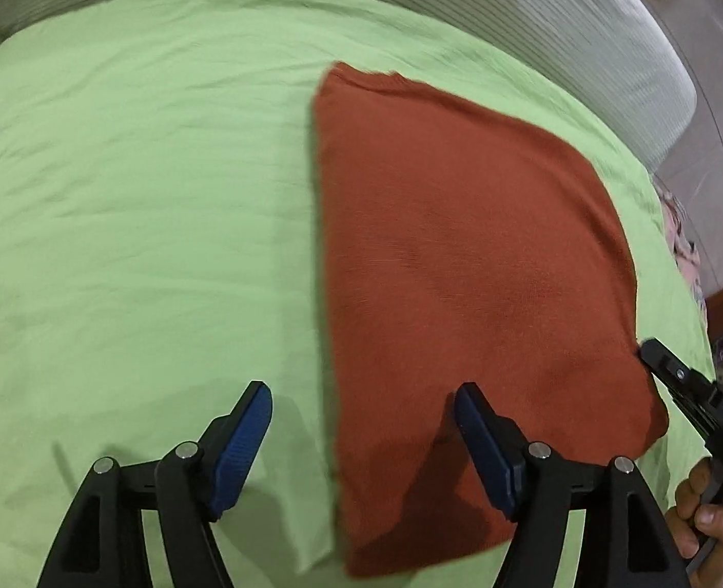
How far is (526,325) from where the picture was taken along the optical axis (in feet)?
0.510

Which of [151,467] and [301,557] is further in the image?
[301,557]

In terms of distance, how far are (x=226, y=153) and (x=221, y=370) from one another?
131 mm

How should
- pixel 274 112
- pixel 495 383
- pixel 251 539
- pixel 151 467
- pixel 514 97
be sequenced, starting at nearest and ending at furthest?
pixel 151 467 → pixel 251 539 → pixel 495 383 → pixel 274 112 → pixel 514 97

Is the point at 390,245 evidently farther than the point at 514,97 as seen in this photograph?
No

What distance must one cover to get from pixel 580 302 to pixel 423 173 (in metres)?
0.131

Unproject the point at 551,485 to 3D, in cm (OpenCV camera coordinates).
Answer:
(4.6, 4.6, 5.6)

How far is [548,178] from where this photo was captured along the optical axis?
0.693 feet

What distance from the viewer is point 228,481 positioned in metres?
0.069

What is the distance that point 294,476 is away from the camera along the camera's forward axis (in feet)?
0.386

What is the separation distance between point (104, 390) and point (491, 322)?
191 millimetres

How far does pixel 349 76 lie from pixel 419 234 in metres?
0.153

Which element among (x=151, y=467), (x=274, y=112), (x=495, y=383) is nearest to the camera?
(x=151, y=467)

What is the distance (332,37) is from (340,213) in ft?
0.706

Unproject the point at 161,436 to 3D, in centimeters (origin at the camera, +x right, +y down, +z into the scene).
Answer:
(-8.6, 6.0, 10.7)

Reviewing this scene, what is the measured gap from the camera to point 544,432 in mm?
135

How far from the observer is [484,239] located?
168mm

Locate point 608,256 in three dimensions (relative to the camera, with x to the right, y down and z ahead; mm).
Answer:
(203, -33, 201)

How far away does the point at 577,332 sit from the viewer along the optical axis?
0.530 feet

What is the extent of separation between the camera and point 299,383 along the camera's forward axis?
5.36 inches

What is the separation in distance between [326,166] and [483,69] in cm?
28.8

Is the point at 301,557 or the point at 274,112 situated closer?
the point at 301,557

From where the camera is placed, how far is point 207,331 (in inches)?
5.17
